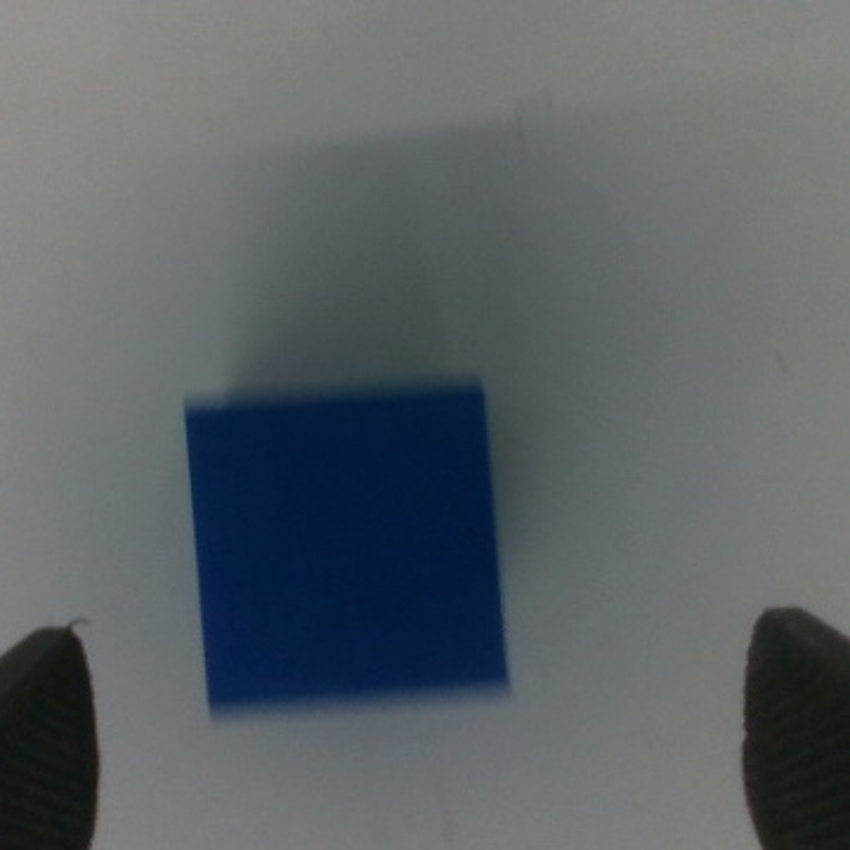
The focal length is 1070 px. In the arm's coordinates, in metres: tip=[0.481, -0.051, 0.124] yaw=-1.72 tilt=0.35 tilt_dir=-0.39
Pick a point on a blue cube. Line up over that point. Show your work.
Blue cube: pixel (345, 548)
Spot straight below the gripper: (377, 601)
Offset right in the image ≈ -0.005 m
Offset up in the image ≈ 0.009 m
Image right, in the arm's axes = (cos(yaw), sin(yaw)) = (cos(-1.72), sin(-1.72)) = (-0.149, -0.989)
Image up, in the arm's axes = (-sin(yaw), cos(yaw)) = (0.989, -0.149)
Move = offset right × image right + offset up × image up = -0.005 × (-0.149, -0.989) + 0.009 × (0.989, -0.149) = (0.010, 0.004) m
Target = tip + move = (0.481, -0.051) + (0.010, 0.004) = (0.491, -0.047) m
Length of the move = √(0.010² + 0.004²) = 0.011 m
Lined up before the move (within 0.02 m)? 0.011 < 0.02, so yes
